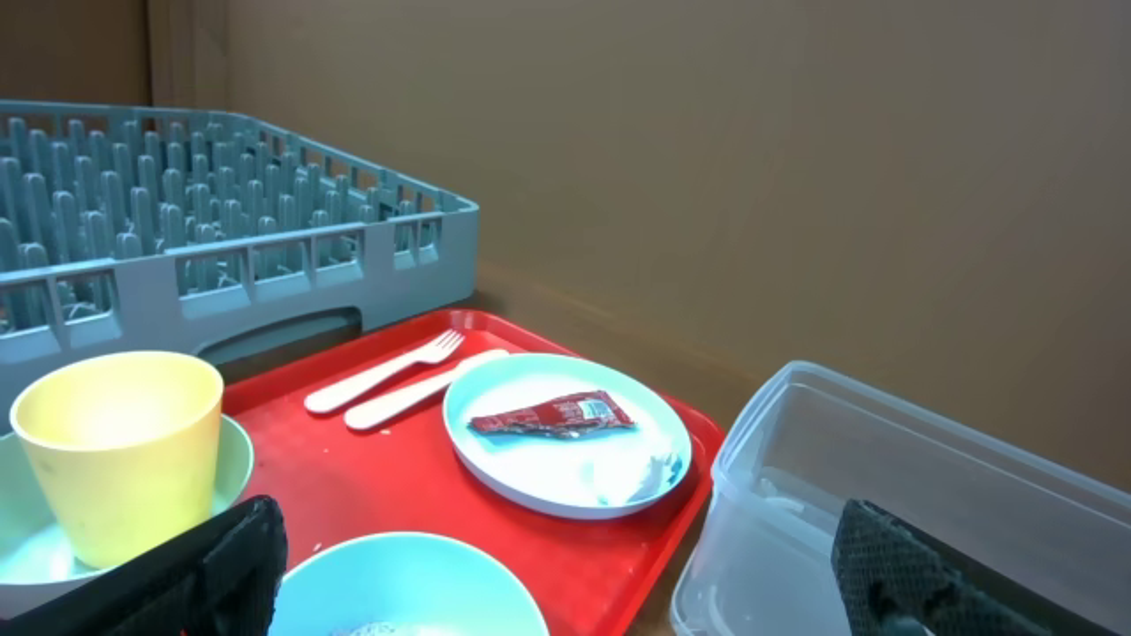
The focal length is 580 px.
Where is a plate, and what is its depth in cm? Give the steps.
Location: (598, 476)
Endpoints: (445, 396), (683, 476)
Size in pixels = √((683 − 445)² + (476 − 396)²) = 251 px
Real size ≈ 17.8 cm
Distance from the camera = focal length × real size / size in pixels = 580 × 17.8 / 251 = 41.1 cm
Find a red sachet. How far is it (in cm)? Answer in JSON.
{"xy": [578, 414], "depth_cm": 44.1}
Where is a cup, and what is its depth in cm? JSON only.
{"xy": [115, 417], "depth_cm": 27.2}
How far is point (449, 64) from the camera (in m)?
0.70
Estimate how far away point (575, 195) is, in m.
0.66
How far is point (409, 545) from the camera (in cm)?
26.1
